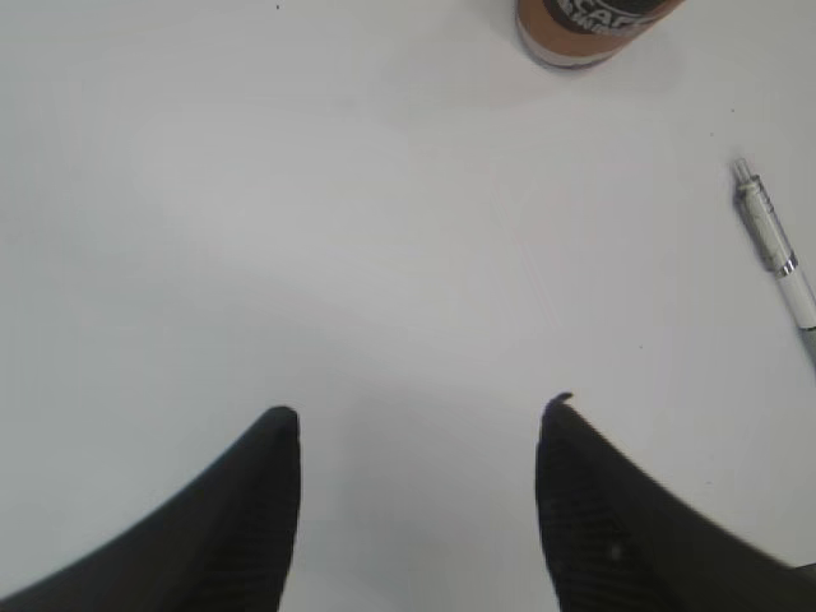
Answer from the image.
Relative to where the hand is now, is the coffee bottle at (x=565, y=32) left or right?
Right, no doubt.
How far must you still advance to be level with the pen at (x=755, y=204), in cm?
That'd be 21.3 cm.
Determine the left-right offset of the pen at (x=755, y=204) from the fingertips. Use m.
0.171 m right, approximately.
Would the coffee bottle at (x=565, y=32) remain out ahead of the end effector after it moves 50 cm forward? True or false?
false
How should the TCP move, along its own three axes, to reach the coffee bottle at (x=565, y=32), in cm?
You'd move 6.4 cm right, 7.7 cm up and 19.2 cm forward.
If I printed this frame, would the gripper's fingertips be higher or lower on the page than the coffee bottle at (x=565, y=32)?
The gripper's fingertips are lower in the frame.
